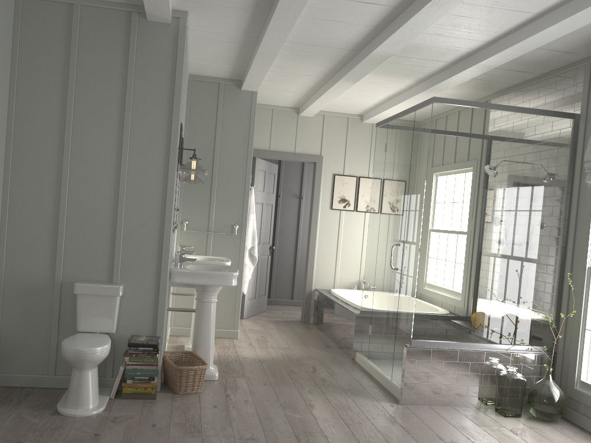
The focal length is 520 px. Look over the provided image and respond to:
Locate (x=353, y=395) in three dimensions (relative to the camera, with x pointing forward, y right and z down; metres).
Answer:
(4.16, 0.45, 1.37)

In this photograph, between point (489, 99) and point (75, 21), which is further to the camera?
point (489, 99)

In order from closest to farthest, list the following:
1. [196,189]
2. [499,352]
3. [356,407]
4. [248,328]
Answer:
[356,407]
[499,352]
[196,189]
[248,328]

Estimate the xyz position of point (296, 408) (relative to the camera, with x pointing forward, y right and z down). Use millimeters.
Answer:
(3740, 4, 1340)

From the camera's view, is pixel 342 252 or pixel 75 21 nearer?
pixel 75 21

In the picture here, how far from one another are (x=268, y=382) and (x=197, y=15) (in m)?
2.90

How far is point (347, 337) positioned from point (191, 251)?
1836 millimetres

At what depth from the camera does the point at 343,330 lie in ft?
18.4

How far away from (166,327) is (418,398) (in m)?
2.12

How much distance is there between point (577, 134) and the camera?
4.28 metres

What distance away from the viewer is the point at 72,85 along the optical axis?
3620 mm

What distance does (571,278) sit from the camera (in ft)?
13.8

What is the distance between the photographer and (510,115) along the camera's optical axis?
421 centimetres

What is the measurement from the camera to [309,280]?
22.5 feet

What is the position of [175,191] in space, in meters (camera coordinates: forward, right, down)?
(3.94, -0.91, -0.23)

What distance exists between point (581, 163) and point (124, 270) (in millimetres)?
3562

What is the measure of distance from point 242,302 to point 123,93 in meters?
3.67

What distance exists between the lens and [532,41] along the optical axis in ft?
12.2

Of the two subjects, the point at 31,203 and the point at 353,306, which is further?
the point at 353,306

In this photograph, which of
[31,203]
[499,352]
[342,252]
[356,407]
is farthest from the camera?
[342,252]

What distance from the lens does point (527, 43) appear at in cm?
375

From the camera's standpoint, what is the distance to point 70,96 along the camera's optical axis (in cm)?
362

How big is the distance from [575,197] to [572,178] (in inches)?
6.9
